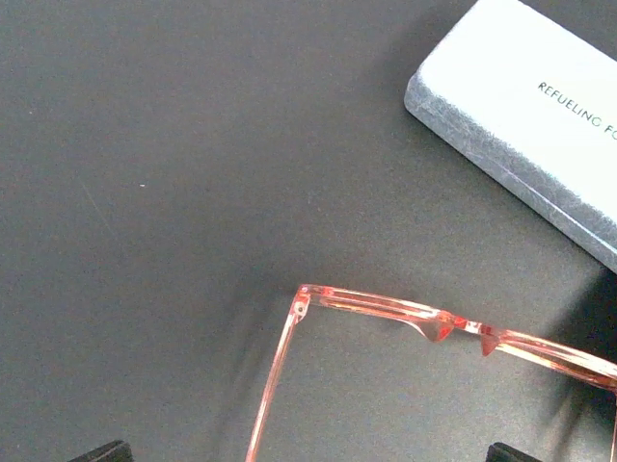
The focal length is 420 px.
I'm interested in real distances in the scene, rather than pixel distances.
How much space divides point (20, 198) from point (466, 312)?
235 millimetres

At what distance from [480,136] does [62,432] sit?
0.779 ft

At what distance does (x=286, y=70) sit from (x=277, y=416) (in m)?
0.178

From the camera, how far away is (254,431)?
0.628 feet

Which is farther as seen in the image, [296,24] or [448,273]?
[296,24]

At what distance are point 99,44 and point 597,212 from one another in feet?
0.877

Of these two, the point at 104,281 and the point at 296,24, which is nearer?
the point at 104,281

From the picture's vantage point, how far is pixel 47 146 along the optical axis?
0.740 feet

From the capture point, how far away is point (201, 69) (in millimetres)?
232

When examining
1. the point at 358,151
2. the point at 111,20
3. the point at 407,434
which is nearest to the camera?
the point at 407,434

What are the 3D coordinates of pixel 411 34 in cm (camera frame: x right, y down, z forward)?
(5.7, -10.9, 23.2)

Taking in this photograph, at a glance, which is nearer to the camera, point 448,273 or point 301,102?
point 448,273

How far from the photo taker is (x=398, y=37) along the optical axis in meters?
0.232

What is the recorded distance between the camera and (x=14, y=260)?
0.698ft

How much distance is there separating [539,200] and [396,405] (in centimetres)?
11.7

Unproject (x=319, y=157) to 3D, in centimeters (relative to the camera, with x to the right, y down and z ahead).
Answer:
(0.6, -3.8, 21.9)

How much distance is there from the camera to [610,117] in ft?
0.597

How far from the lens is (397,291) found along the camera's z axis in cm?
20.3

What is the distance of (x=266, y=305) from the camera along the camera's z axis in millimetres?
204

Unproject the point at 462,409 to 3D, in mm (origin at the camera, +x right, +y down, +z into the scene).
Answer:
(70, 82, 190)

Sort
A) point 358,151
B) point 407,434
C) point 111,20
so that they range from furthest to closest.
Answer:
point 111,20
point 358,151
point 407,434

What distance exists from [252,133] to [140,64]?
0.078m

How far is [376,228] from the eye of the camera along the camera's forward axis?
21.0cm
